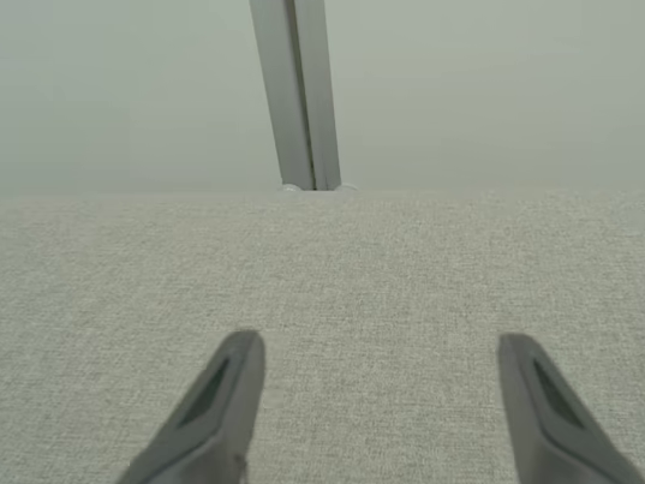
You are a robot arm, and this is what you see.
1. Need depth of the point at (x=542, y=479) from the camera.
A) 14 centimeters B) 8 centimeters
B)
2. depth from camera for the point at (x=171, y=233)
A) 40 centimeters B) 19 centimeters C) 85 centimeters
A)
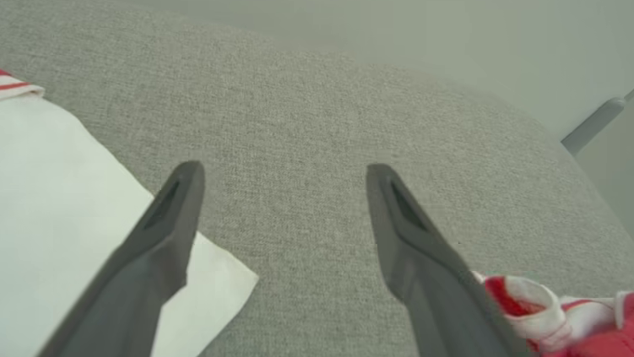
3. Need depth of the point at (x=353, y=64) from the camera.
A) 17 centimeters B) 30 centimeters
B)
4. depth from camera for the point at (x=406, y=141)
A) 17 centimeters B) 37 centimeters C) 25 centimeters D) 12 centimeters
C)
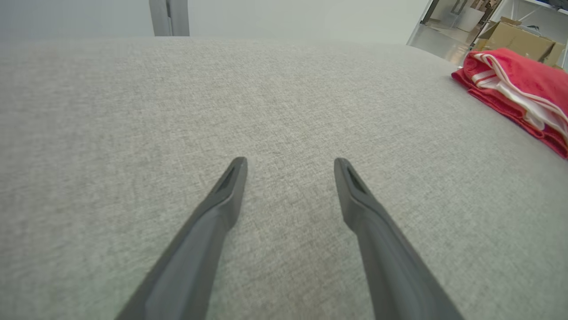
5. Need depth of the point at (x=90, y=265) from the camera.
A) 7 centimeters B) 11 centimeters
A)
6. depth from camera for the point at (x=130, y=230)
A) 2 centimeters B) 8 centimeters C) 4 centimeters D) 1 centimeter
B)
